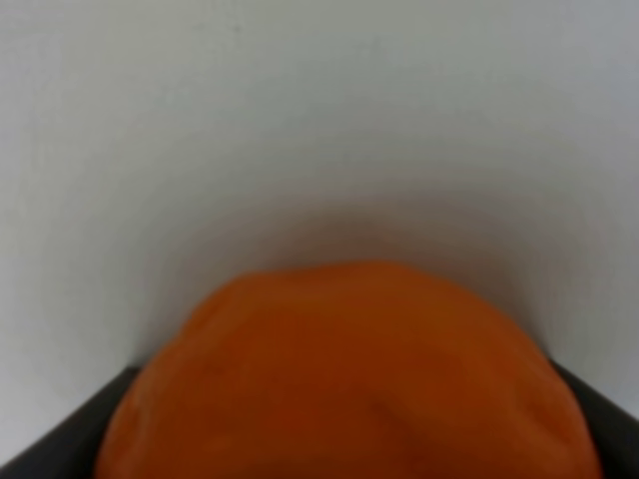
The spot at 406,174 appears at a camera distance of 109 mm.
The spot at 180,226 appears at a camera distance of 112 mm.
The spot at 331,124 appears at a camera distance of 106 mm.
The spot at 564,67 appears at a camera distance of 103 mm.
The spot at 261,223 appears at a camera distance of 112 mm.
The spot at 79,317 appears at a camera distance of 118 mm.
